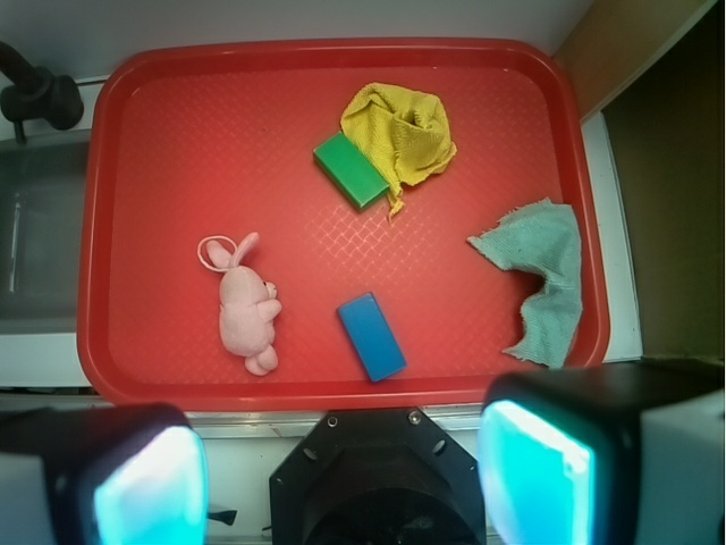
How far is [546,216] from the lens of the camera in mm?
289

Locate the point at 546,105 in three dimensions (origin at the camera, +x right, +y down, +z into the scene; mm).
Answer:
(176, -152, 315)

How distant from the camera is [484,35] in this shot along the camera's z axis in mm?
309

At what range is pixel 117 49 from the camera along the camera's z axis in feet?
0.972

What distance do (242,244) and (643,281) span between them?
1.062 feet

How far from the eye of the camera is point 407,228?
0.298 m

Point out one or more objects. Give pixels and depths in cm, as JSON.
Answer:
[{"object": "yellow cloth", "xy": [403, 132], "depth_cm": 26.6}, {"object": "red tray", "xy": [169, 125], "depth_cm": 30.4}, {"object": "green block", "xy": [352, 169], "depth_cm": 28.9}, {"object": "pink bunny", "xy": [245, 307], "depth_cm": 25.8}, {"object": "blue block", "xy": [371, 336], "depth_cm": 27.7}, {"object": "teal cloth", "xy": [560, 270], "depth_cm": 27.8}]

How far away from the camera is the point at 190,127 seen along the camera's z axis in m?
0.304

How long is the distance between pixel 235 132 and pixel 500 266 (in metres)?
0.241

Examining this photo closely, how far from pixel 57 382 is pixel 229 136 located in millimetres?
240

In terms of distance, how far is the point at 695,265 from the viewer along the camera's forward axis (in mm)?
247

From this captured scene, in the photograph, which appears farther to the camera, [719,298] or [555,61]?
[555,61]

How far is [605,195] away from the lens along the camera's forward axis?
31.2 centimetres

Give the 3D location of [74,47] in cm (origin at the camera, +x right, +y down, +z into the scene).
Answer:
(-22.8, -19.5, 28.8)

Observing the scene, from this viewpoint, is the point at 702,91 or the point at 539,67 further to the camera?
the point at 539,67

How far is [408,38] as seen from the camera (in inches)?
12.12

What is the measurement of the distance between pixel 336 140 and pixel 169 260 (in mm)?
162
